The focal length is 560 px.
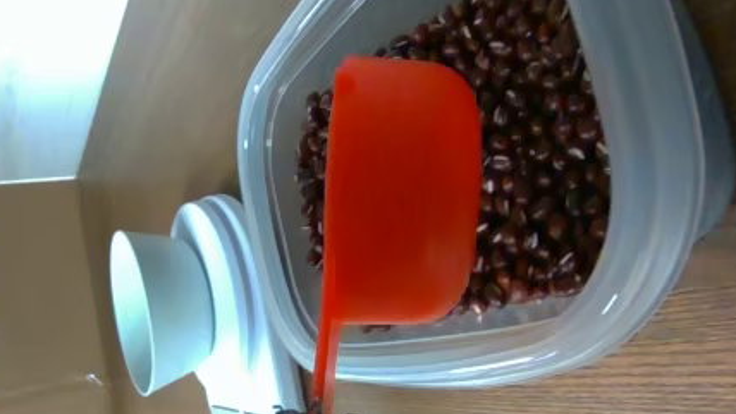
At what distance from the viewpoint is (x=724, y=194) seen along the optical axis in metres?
0.15

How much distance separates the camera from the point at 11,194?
41.83 inches

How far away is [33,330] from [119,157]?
1.662 ft

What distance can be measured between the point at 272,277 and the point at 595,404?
0.402 feet

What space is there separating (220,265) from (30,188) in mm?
933

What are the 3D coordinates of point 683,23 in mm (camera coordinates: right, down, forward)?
(82, -48, 153)

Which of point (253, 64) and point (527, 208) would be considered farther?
point (253, 64)

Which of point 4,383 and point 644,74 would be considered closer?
point 644,74

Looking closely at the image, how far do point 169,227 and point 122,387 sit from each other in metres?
0.51

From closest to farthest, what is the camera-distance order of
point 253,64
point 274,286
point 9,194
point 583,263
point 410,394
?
point 583,263 < point 274,286 < point 410,394 < point 253,64 < point 9,194

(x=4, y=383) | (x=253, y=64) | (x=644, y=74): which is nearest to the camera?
(x=644, y=74)

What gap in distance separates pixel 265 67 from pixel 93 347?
1.07 meters

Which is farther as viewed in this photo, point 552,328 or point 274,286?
point 274,286

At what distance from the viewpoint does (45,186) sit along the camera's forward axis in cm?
109.9

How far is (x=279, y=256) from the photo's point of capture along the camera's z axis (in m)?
0.22

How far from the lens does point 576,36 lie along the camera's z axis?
144 mm

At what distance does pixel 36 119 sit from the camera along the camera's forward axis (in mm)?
855

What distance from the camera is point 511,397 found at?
0.716 ft

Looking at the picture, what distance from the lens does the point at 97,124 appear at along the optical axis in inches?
34.63

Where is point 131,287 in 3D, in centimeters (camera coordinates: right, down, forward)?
(-19.1, 6.5, 43.5)

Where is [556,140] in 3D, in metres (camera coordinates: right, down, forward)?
(0.051, -0.018, 0.158)

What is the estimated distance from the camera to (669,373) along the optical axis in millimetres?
167

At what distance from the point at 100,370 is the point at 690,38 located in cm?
116.7
